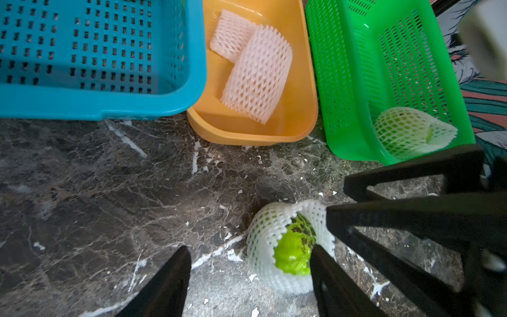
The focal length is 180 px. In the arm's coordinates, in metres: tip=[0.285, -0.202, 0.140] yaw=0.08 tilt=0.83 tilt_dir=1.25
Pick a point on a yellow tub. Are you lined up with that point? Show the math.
Yellow tub: pixel (224, 133)
Spot straight below the gripper: (207, 230)
Offset right in the picture ≈ -0.001 m
Offset up in the picture ≈ 0.086 m
Picture right, in the arm's axes = (cos(yaw), sin(yaw)) = (cos(0.08), sin(0.08)) = (0.997, 0.080)
Picture up, in the arm's axes = (-sin(yaw), cos(yaw)) = (-0.080, 0.997)
Move = offset right × picture right + offset up × picture up = -0.001 × (0.997, 0.080) + 0.086 × (-0.080, 0.997) = (-0.008, 0.086) m
Target = tip + move = (0.285, -0.202) + (-0.008, 0.086) = (0.277, -0.116) m
Distance to move = √((-0.008)² + 0.086²) = 0.086 m
Lined up (within 0.02 m)? 0.086 ≥ 0.02, so no
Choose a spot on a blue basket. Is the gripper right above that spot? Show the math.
Blue basket: pixel (95, 60)
Spot straight below the gripper: (207, 230)
Offset right in the picture ≈ -0.135 m
Offset up in the picture ≈ 0.174 m
Picture right, in the arm's axes = (cos(yaw), sin(yaw)) = (cos(0.08), sin(0.08)) = (0.997, 0.080)
Picture up, in the arm's axes = (-sin(yaw), cos(yaw)) = (-0.080, 0.997)
Move = offset right × picture right + offset up × picture up = -0.135 × (0.997, 0.080) + 0.174 × (-0.080, 0.997) = (-0.149, 0.163) m
Target = tip + move = (0.285, -0.202) + (-0.149, 0.163) = (0.136, -0.039) m
Distance to move = √((-0.149)² + 0.163²) = 0.221 m
Lined up (within 0.02 m)? 0.221 ≥ 0.02, so no
